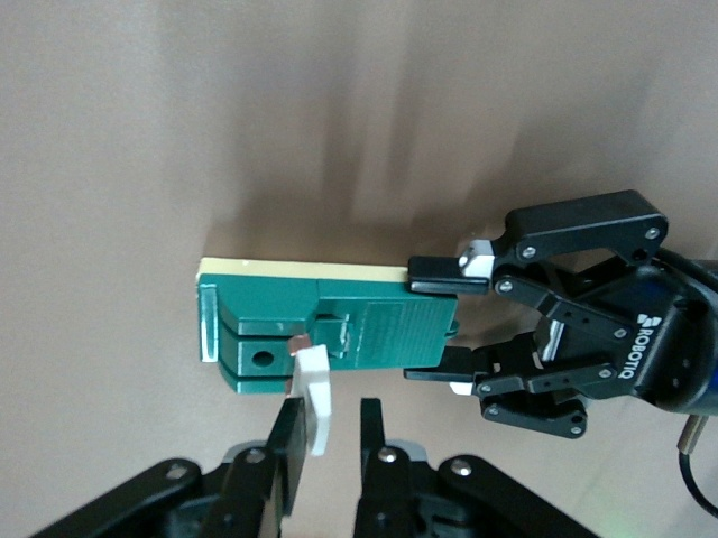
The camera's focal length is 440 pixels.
[request] What three-part shift, in the hand's frame, reaches the white handle at (315,397)? Use cm.
[reply] 0.5 centimetres to the left; 1.6 centimetres up; 0.9 centimetres back
